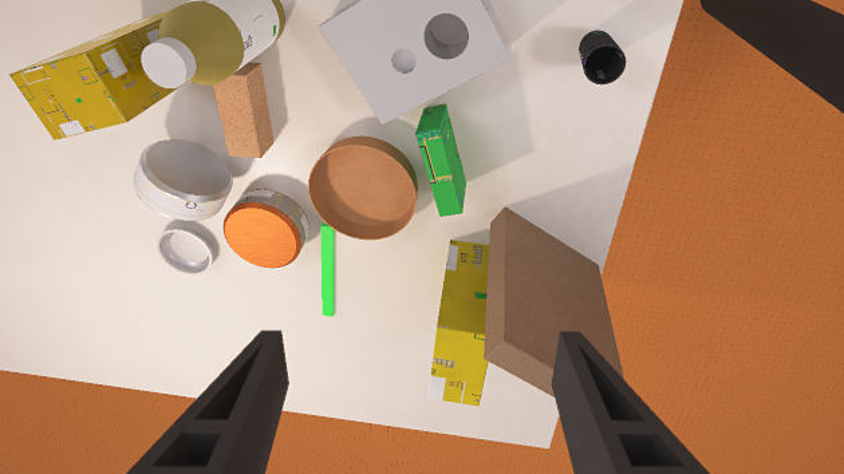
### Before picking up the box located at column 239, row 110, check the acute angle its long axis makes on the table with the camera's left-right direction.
About 90 deg.

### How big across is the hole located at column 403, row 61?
About 0.8 inches.

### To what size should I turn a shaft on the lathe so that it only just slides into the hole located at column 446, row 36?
About 1.4 inches.

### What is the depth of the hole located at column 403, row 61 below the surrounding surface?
About 0.3 inches.

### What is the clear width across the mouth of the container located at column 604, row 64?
About 1.1 inches.

